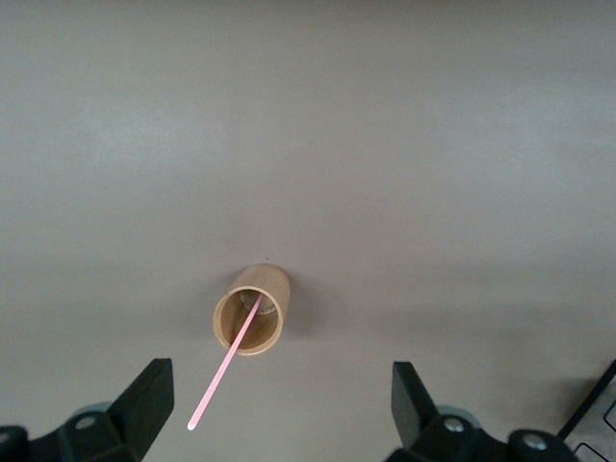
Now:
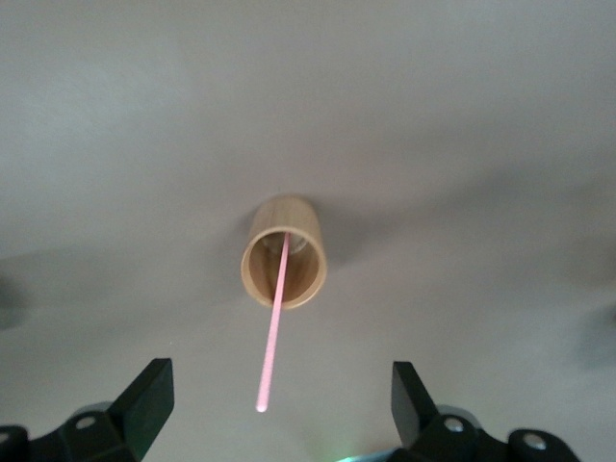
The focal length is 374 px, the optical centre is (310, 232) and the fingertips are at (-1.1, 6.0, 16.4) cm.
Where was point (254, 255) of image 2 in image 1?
[229, 304]
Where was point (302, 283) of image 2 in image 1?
[259, 339]
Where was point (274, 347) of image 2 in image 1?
[218, 380]
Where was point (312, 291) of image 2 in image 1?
[264, 347]
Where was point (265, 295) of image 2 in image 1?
[226, 338]
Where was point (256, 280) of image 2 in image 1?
[223, 324]
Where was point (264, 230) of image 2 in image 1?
[244, 286]
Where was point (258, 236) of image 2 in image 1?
[238, 288]
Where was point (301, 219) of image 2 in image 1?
[275, 287]
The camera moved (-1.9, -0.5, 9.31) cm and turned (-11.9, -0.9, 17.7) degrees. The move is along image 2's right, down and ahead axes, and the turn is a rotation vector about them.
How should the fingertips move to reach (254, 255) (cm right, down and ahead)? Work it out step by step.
Match in image 1: (229, 304)
Lens distortion: small
With the camera's turn undone = (229, 304) rotated by (11.9, 0.9, -17.7) degrees = (250, 246)
Shift in y = 246 - 255 = -9 px, too small to triangulate
Estimated depth ≈ 38.3 cm
Right of the camera = (x - centre x) · depth / focal length = (254 - 310) · 38.3 / 374 = -5.7 cm
Down from the camera = (y - centre y) · depth / focal length = (255 - 232) · 38.3 / 374 = 2.4 cm
From the fingertips = (right, down, depth) - fingertips = (-5.7, 2.4, 38.3) - (-1.1, 6.0, 16.4) = (-4.6, -3.6, 21.9) cm
Would closing now pinch that exact spot? no
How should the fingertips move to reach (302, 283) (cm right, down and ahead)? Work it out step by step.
Match in image 1: (259, 339)
Lens distortion: small
With the camera's turn undone = (259, 339) rotated by (11.9, 0.9, -17.7) degrees = (289, 269)
Shift in y = 269 - 283 = -14 px
Pixels from centre = 269 - 232 = 37 px
Depth = (focal length · move down - pixels from centre · move ahead) / shift = (374 · (-0.5) - 37 · 9.31) / (-14) = (-187 - 344.47) / (-14) = -531.47 / (-14) = 38.0 cm
Right of the camera = (x - centre x) · depth / focal length = (302 - 310) · 38.0 / 374 = -0.8 cm
Down from the camera = (y - centre y) · depth / focal length = (283 - 232) · 38.0 / 374 = 5.2 cm
From the fingertips = (right, down, depth) - fingertips = (-0.8, 5.2, 38.0) - (-1.1, 6.0, 16.4) = (0.3, -0.8, 21.6) cm
Would closing now pinch that exact spot? no
